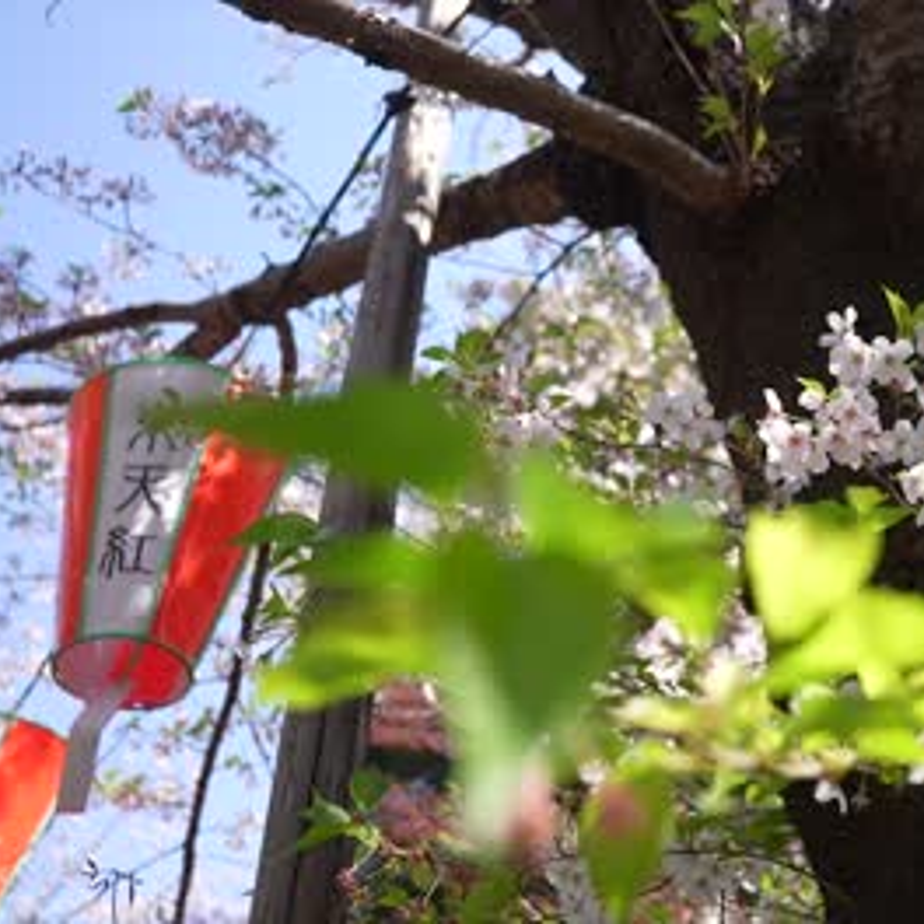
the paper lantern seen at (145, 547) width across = 0.9 ft.
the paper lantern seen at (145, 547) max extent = 2.4 ft.
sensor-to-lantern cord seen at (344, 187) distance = 12.6 ft.
